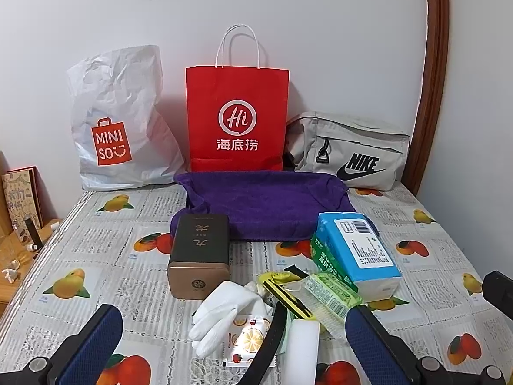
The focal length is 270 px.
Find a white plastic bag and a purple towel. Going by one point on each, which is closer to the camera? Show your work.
White plastic bag: pixel (122, 120), depth ~ 47.3 cm
Purple towel: pixel (265, 205), depth ~ 55.8 cm
Comparison: 47.3 < 55.8
Closer: white plastic bag
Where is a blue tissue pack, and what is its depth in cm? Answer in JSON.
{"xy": [357, 250], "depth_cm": 36.5}
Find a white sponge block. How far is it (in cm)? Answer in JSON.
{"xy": [300, 357], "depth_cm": 24.7}
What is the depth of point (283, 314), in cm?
31.1
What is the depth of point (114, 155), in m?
0.52
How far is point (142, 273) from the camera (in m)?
0.40
